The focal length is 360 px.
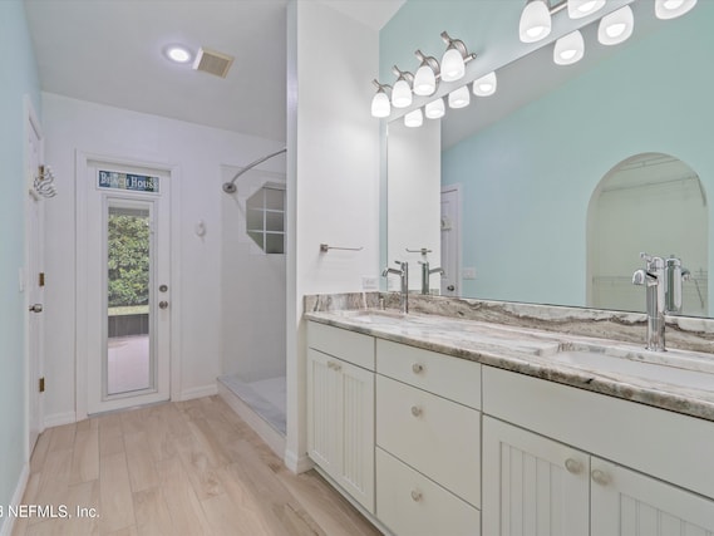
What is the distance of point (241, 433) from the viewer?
8.47 ft

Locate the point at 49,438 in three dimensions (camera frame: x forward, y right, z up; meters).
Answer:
(2.50, -2.10, -1.17)

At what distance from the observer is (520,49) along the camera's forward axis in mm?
1612

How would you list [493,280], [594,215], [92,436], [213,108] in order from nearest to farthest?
[594,215] < [493,280] < [92,436] < [213,108]

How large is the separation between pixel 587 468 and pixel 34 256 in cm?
318

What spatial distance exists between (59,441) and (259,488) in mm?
1589

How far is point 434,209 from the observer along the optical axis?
6.68 feet

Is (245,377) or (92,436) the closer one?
(92,436)

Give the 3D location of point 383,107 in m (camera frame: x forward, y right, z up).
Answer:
(2.15, 0.16, 0.95)

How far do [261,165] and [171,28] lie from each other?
1462 mm

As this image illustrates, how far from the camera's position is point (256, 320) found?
142 inches

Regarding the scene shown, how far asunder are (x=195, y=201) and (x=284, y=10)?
1.77 metres

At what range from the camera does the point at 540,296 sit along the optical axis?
5.08 ft

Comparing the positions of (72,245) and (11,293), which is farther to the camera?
(72,245)

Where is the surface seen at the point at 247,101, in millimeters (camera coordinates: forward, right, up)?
(2982, -891, 1365)

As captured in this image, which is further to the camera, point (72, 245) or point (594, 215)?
point (72, 245)

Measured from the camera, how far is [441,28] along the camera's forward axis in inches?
77.7

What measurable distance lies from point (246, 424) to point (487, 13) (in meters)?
2.97

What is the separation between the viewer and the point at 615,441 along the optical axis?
80 cm

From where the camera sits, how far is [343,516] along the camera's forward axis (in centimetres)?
169

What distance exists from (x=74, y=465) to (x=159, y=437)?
1.54ft

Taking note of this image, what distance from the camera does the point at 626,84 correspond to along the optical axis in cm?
127

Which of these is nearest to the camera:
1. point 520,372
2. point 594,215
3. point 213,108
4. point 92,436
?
point 520,372
